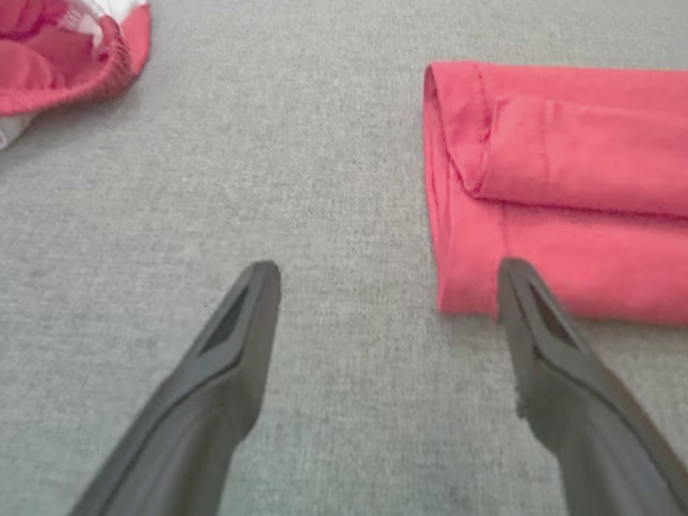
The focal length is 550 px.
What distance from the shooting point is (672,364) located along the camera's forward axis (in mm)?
134

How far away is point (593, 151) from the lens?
161 millimetres

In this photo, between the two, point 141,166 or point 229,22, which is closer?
point 141,166

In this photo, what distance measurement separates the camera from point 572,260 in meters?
0.142

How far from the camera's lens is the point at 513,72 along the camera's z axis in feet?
0.635

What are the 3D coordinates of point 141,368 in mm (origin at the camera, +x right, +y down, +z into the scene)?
(-50, 27, 141)

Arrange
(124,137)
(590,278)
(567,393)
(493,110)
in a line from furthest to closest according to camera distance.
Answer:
(124,137), (493,110), (590,278), (567,393)

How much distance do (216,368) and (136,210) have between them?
0.364ft

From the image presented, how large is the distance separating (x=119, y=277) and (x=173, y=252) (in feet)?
0.052

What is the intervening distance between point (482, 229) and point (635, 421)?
8.6 cm

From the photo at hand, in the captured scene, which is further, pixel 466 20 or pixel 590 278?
pixel 466 20

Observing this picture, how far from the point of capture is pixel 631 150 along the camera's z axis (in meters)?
0.161

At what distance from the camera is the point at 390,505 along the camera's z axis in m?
0.119

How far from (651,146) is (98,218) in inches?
6.79

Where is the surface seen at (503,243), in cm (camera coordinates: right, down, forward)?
(4.3, -0.4, 14.6)

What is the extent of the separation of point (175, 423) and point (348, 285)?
0.085m

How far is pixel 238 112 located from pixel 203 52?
0.059m

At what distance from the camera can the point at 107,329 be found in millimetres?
148

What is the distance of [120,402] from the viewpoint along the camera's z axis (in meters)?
0.136

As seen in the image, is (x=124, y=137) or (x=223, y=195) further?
(x=124, y=137)

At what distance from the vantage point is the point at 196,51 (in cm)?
25.0

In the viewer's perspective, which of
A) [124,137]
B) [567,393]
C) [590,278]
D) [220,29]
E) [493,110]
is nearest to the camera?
[567,393]

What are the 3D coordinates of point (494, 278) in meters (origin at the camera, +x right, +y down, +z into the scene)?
(0.038, 0.005, 0.138)
